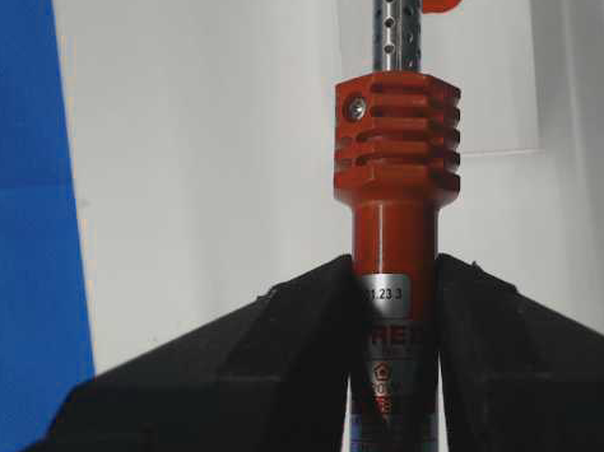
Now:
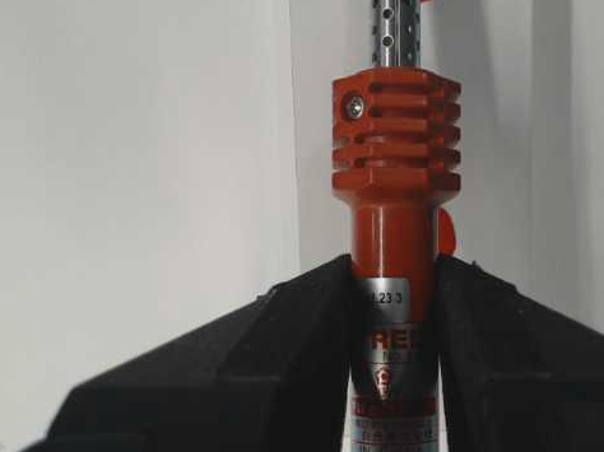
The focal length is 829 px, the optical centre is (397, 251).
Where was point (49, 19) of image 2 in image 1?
out of view
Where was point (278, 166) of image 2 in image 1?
out of view
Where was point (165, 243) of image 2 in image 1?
[224, 22]
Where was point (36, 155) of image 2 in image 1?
out of view
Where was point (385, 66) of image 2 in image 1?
moved
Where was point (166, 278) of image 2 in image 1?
[226, 52]
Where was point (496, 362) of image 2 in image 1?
on the gripper
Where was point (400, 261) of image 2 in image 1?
moved
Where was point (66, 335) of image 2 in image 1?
[143, 105]
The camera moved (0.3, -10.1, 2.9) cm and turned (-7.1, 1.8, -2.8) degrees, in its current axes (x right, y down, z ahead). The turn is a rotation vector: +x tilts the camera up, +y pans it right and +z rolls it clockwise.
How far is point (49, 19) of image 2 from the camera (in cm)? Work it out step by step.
Same point in image 1: out of view, so can't triangulate
Estimated depth ≈ 20.1 cm
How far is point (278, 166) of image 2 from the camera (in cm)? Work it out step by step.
Same point in image 1: out of view, so can't triangulate
Estimated depth ≈ 20.9 cm
